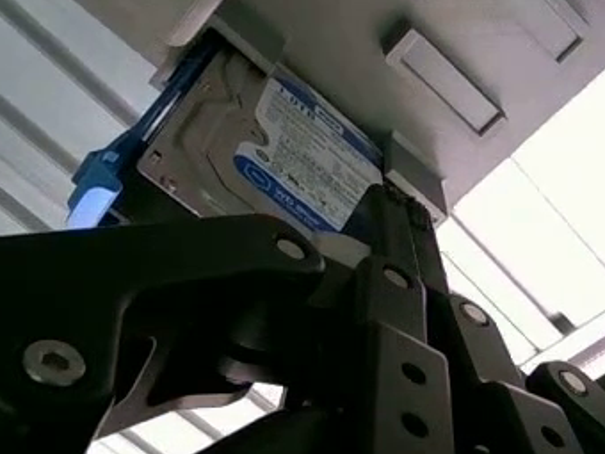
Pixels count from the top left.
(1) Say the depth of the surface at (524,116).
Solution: The estimated depth of the surface at (524,116) from the camera is 0.31m.
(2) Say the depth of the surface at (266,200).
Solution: The estimated depth of the surface at (266,200) from the camera is 0.20m.
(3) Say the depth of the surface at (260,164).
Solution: The estimated depth of the surface at (260,164) from the camera is 0.22m.
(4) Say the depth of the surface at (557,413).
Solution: The estimated depth of the surface at (557,413) from the camera is 0.10m.
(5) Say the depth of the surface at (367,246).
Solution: The estimated depth of the surface at (367,246) from the camera is 0.14m.
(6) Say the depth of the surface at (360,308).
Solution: The estimated depth of the surface at (360,308) from the camera is 0.11m.
